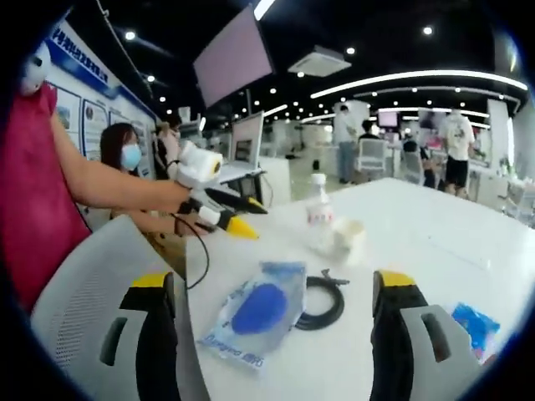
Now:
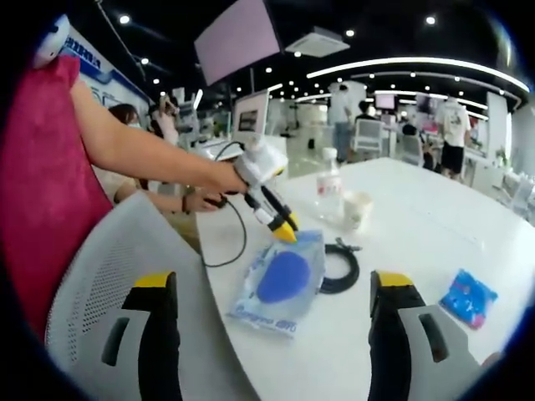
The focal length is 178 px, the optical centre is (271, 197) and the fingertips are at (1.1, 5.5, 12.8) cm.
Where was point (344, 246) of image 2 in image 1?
[330, 279]
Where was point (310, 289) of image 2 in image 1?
[285, 324]
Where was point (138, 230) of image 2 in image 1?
[119, 252]
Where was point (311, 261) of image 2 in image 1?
[290, 295]
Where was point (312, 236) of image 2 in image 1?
[295, 269]
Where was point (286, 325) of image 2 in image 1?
[253, 359]
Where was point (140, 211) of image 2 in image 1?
[122, 234]
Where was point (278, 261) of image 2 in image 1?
[257, 293]
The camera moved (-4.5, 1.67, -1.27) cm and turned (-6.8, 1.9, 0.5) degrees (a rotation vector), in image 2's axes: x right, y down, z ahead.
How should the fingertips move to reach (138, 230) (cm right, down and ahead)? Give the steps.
Match in image 1: (119, 252)
Lens distortion: too large to triangulate
Depth ≈ 20.3 cm
Right of the camera ≈ -19.4 cm
Down from the camera ≈ 4.8 cm
Offset = (right, down, depth) - fingertips = (-19.4, 4.8, 20.3) - (1.1, 5.5, 12.8) = (-20.5, -0.7, 7.5) cm
Would closing now pinch that exact spot? no
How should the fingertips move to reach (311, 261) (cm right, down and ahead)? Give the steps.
Match in image 1: (290, 295)
Lens distortion: large, but it has little effect on this depth
With the camera's turn undone = (290, 295) rotated by (6.8, -1.9, -0.5) degrees = (284, 269)
Disparity in x = 284 - 311 = -27 px
Pixels from centre = 284 - 271 = 13 px
Depth = (focal length × move right - pixels from centre × move ahead) / disparity = (178 × (-4.5) - 13 × (-1.27)) / (-27) = (-801 - (-16.51)) / (-27) = -784.49 / (-27) = 29.1 cm
Right of the camera ≈ 7.0 cm
Down from the camera ≈ 11.3 cm
Offset = (right, down, depth) - fingertips = (7.0, 11.3, 29.1) - (1.1, 5.5, 12.8) = (5.9, 5.8, 16.3) cm
Would closing now pinch that exact spot? no
